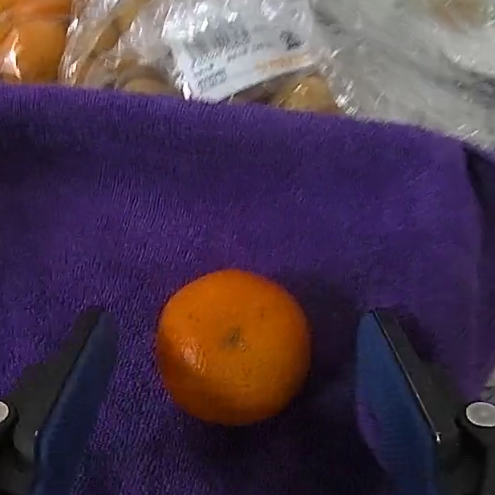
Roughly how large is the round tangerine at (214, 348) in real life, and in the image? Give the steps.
Actual span ~ 3.9 cm
Opposite edges: (155, 348), (311, 348)
Span in pixels = 311 - 155 = 156 px
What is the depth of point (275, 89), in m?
0.17
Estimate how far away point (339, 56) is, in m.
0.17
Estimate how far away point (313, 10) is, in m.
0.17
